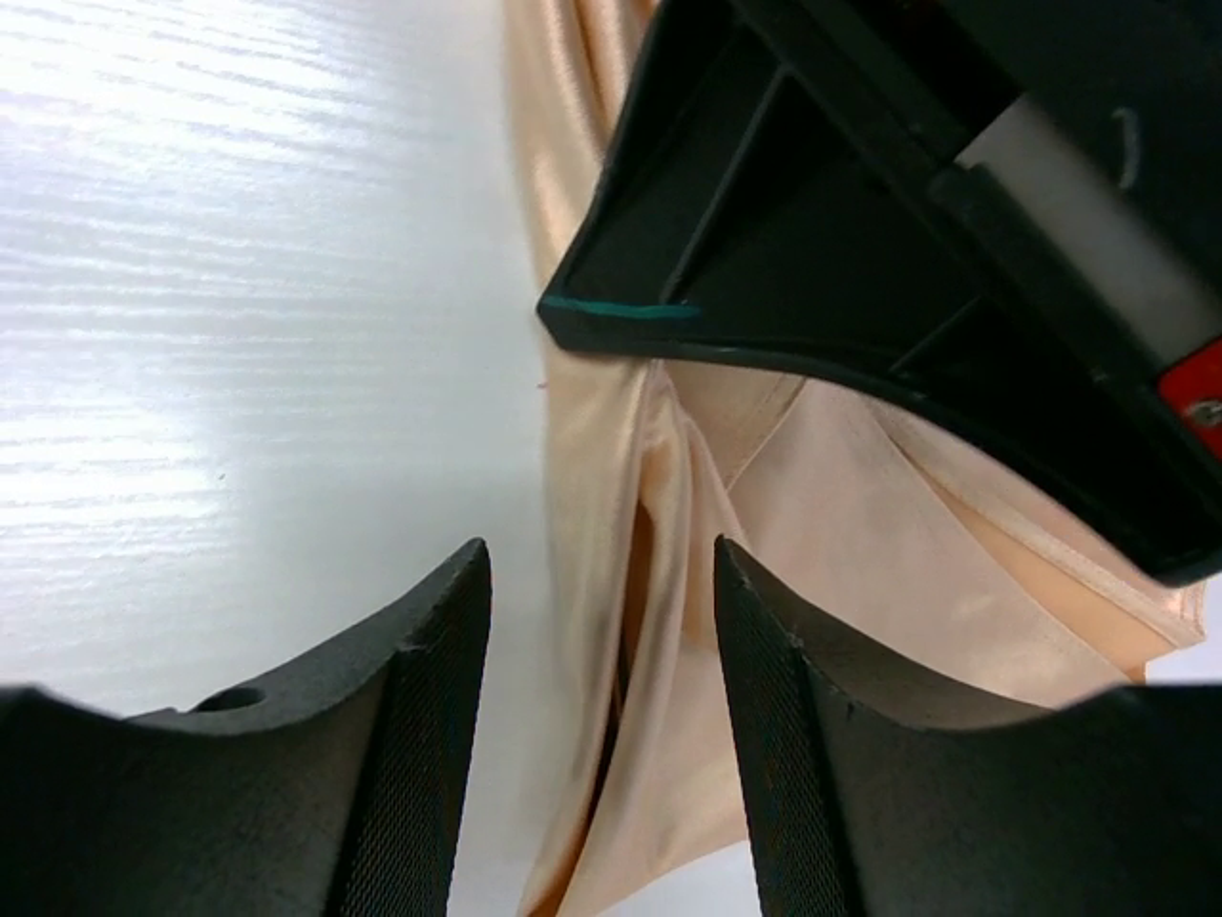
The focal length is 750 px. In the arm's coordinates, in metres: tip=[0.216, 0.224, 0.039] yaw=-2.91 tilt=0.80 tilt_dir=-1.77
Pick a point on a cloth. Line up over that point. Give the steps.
Cloth: pixel (902, 530)
Where the gripper would land: (554, 534)
Offset right in the picture ≈ 0.109 m
Offset up in the picture ≈ -0.011 m
Picture right, in the arm's axes = (cos(yaw), sin(yaw)) = (cos(-2.91), sin(-2.91)) = (-0.973, -0.230)
Picture up, in the arm's axes = (-sin(yaw), cos(yaw)) = (0.230, -0.973)
Move = offset right * picture right + offset up * picture up = 0.109 * (-0.973, -0.230) + (-0.011) * (0.230, -0.973) = (-0.109, -0.014) m
Goal = tip + move = (0.216, 0.224) + (-0.109, -0.014) = (0.107, 0.210) m
Length of the move = sqrt((-0.109)^2 + (-0.014)^2) = 0.110 m
Lined up before moving (within 0.02 m)? 0.110 >= 0.02, so no
